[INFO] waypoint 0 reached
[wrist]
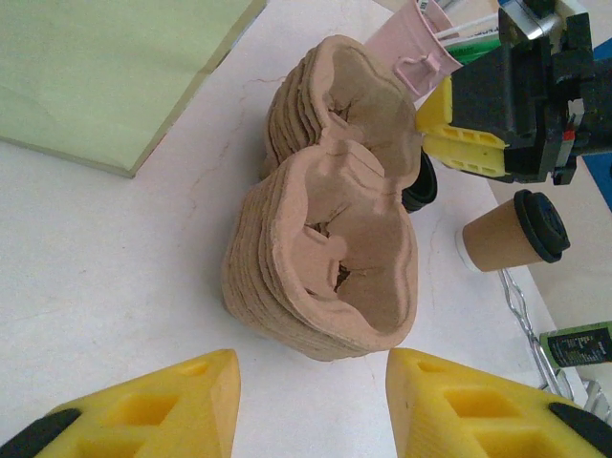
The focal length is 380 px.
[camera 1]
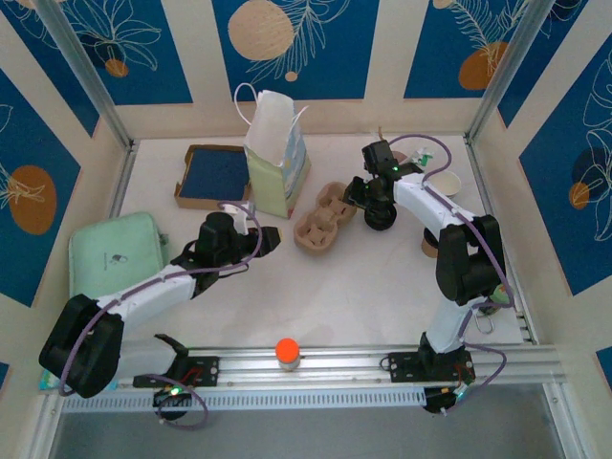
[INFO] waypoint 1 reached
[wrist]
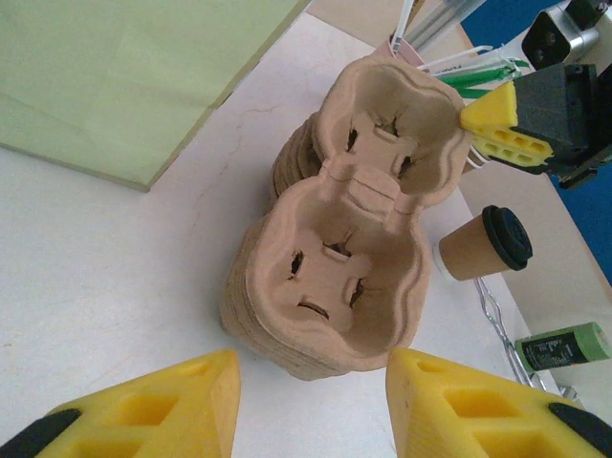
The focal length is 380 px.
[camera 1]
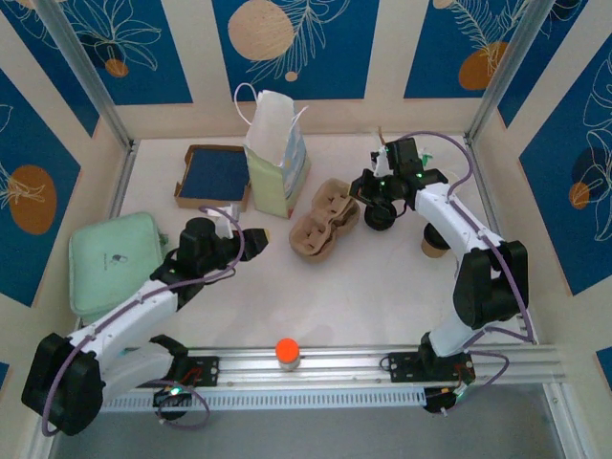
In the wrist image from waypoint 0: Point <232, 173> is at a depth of 28.3 cm.
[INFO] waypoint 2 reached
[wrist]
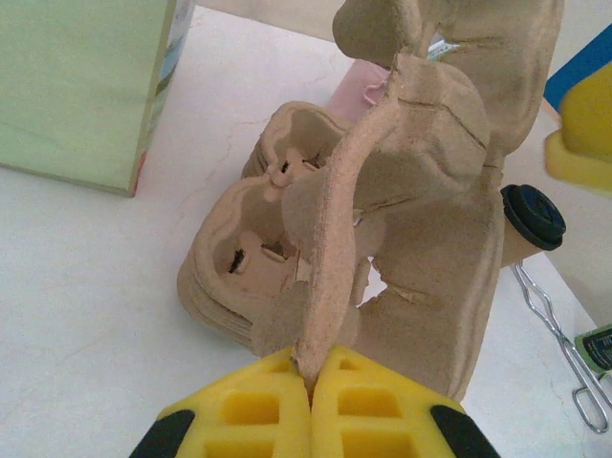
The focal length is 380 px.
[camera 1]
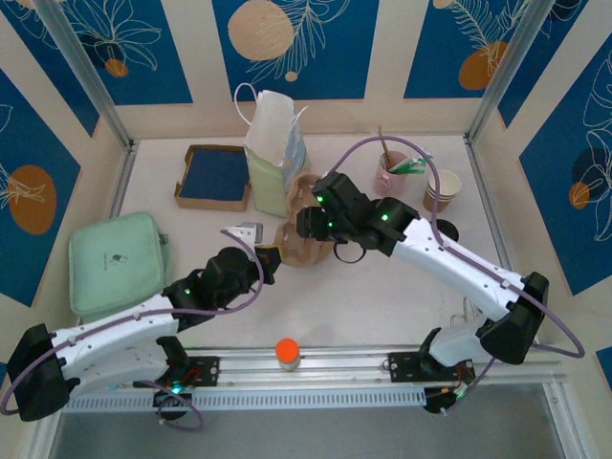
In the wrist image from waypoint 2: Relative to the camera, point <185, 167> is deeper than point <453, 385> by 21.9 cm.
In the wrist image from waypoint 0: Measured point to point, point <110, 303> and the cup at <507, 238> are 39.9 cm apart.
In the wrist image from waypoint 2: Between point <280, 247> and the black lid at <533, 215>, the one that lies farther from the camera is the black lid at <533, 215>.
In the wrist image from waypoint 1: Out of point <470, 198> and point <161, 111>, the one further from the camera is point <470, 198>.
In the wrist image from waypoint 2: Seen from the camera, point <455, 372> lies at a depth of 13.2 cm.
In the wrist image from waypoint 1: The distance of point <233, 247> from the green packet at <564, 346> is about 48.8 cm.
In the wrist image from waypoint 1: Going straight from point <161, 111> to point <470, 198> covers 67.8 cm.
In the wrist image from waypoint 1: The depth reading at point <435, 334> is 44.0 cm.
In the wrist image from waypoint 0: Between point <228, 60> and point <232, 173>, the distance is 11.7 cm.
